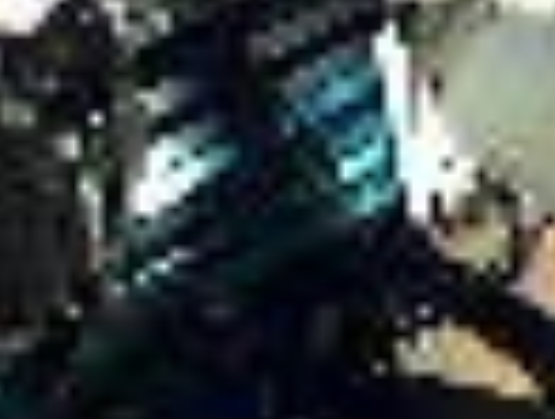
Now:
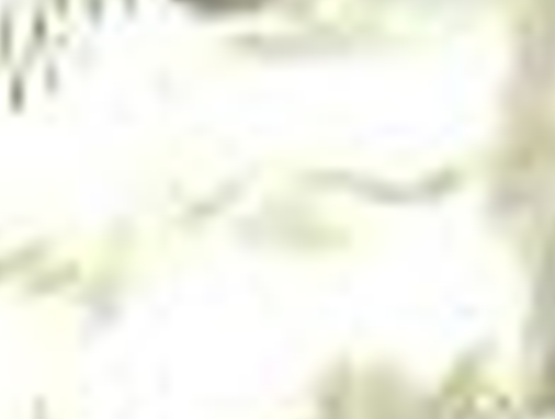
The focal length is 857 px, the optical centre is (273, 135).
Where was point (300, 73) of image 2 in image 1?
out of view
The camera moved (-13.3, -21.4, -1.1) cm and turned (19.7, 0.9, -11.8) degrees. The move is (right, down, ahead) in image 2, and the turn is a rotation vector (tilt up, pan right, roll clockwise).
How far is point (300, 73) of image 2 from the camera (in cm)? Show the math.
Match in image 1: out of view, so can't triangulate
Depth: about 19.2 cm
